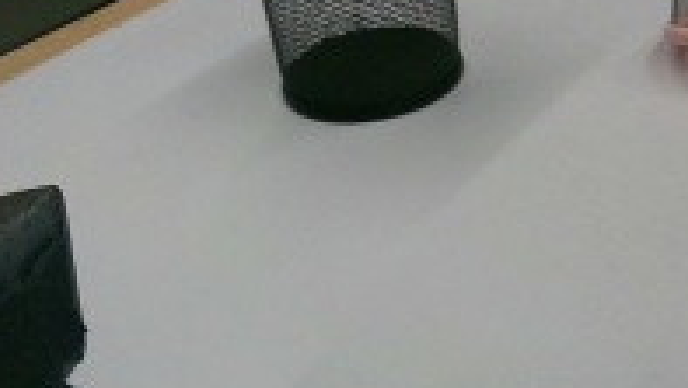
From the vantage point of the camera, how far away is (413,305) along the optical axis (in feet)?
0.74

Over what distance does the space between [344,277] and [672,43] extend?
7.43 inches

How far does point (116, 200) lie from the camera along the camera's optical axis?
30.5 centimetres

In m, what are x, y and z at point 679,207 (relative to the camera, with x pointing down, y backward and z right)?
(0.005, -0.241, 0.108)

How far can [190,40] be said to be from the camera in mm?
435

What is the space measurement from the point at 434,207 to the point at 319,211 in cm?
4.1

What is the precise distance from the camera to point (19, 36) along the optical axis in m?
1.73

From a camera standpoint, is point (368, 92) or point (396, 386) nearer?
point (396, 386)

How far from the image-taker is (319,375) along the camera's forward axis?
20.9 centimetres

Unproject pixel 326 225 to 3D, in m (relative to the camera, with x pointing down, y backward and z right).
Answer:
(0.011, -0.266, -0.006)

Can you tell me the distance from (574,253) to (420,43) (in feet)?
0.39

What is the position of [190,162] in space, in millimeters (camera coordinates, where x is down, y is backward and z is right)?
(-13, -321, -64)

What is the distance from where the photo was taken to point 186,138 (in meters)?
0.34

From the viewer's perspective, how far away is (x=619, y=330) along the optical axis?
0.20 meters

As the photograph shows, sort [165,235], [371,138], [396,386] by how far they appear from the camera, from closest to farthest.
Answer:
[396,386] < [165,235] < [371,138]

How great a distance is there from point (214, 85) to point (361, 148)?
108mm

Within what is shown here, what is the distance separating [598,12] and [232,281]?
231mm

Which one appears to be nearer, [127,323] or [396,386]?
[396,386]

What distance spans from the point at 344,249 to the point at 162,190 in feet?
0.30

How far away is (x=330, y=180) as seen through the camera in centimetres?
29.0

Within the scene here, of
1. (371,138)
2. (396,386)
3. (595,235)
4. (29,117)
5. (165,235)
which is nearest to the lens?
(396,386)

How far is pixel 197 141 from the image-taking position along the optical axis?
33.5 cm

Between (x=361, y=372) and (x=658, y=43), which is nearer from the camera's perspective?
(x=361, y=372)
